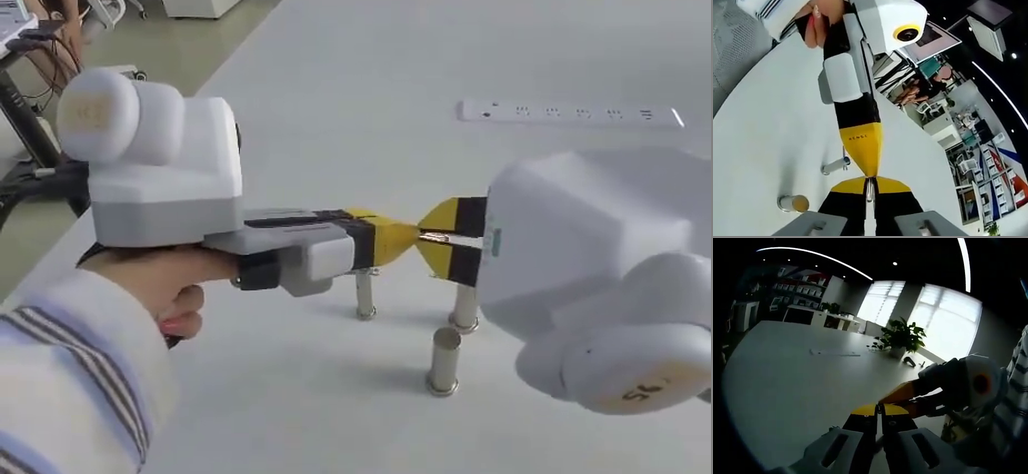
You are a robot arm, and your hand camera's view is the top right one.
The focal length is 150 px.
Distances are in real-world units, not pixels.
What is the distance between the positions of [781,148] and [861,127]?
0.16 metres

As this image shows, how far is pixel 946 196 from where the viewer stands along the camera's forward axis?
1.960 ft

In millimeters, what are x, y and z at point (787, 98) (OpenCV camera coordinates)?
(-158, -37, 242)

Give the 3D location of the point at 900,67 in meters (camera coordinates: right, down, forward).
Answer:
(0.168, -0.281, 0.763)

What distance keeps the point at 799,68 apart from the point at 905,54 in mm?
397

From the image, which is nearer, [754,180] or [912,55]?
[754,180]

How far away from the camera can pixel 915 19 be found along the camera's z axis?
10.2 cm

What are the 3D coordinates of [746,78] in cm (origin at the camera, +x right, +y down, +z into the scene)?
(-22.2, -6.9, 18.2)

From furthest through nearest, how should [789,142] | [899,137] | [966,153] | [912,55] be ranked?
1. [966,153]
2. [912,55]
3. [899,137]
4. [789,142]

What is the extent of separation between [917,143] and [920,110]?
1971 millimetres

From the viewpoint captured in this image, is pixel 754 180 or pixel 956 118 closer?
pixel 754 180

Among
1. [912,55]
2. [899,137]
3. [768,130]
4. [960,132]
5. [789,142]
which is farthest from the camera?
[960,132]

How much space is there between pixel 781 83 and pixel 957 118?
474.5 cm

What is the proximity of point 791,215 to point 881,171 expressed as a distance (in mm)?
237

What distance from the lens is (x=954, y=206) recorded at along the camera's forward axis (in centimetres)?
62.6

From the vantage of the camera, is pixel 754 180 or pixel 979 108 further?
pixel 979 108

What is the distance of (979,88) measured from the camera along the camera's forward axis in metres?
4.59

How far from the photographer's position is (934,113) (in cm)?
347.5

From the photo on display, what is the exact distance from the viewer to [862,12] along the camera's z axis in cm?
8.8

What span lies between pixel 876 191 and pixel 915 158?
0.48 meters

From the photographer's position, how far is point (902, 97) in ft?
7.24

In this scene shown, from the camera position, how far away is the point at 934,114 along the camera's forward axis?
11.411ft

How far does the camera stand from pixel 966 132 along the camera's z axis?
11.477ft
